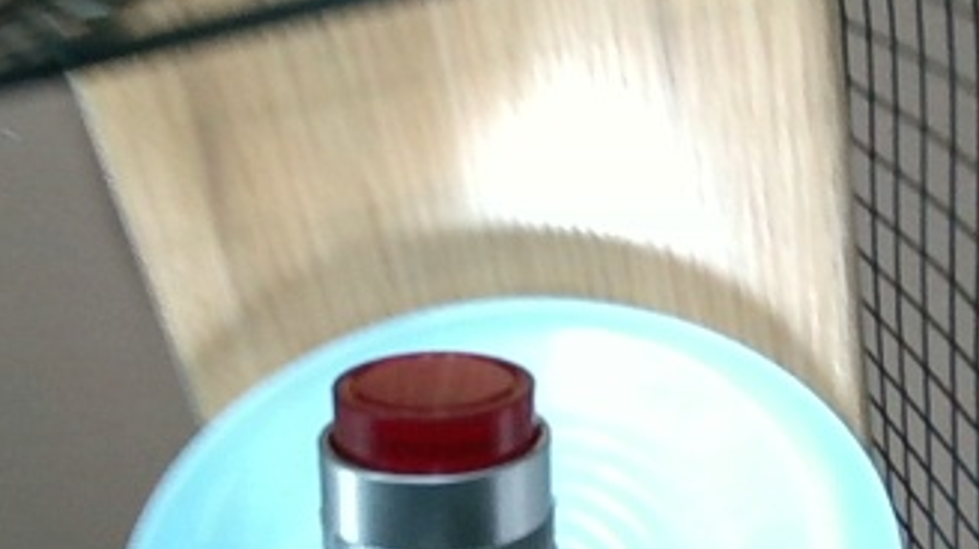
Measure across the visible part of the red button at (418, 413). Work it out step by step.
Actual size ≈ 2.2 cm
Edges: (335, 413), (535, 413)
Size in the image = 535 - 335 = 200 px
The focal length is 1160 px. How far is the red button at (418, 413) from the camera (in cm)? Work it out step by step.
Distance = focal length · actual size / size in the image = 1160 · 2.2 / 200 = 12.8 cm
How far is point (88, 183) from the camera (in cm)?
39.7
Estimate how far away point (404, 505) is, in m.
0.123
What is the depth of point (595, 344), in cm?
25.6
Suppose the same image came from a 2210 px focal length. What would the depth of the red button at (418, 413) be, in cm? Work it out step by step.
Distance = focal length · actual size / size in the image = 2210 · 2.2 / 200 = 24.3 cm
